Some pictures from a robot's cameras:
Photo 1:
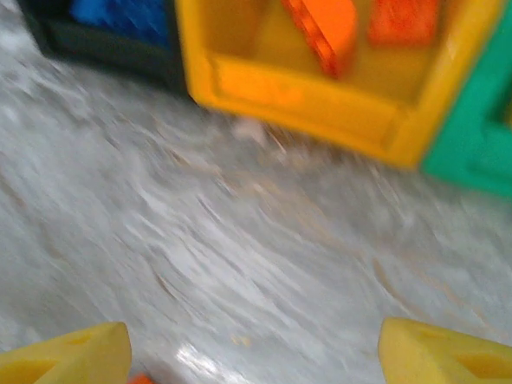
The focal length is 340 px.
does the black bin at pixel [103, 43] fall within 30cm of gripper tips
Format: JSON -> {"answer": true}
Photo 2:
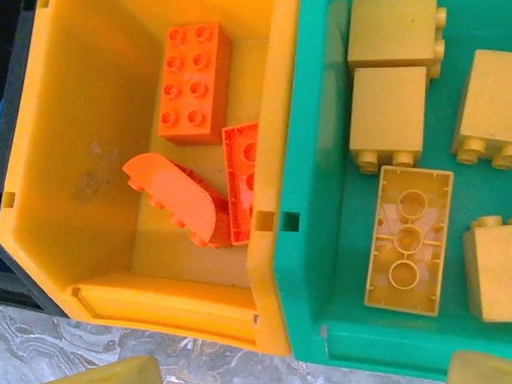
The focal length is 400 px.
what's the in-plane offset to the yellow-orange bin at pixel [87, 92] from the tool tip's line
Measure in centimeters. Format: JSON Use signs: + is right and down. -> {"right_cm": -10, "down_cm": -5}
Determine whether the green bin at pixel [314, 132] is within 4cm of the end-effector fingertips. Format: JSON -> {"answer": false}
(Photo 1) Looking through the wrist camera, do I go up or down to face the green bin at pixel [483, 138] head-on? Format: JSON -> {"answer": "up"}
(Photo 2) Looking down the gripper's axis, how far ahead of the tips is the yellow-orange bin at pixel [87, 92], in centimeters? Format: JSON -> {"answer_cm": 13}
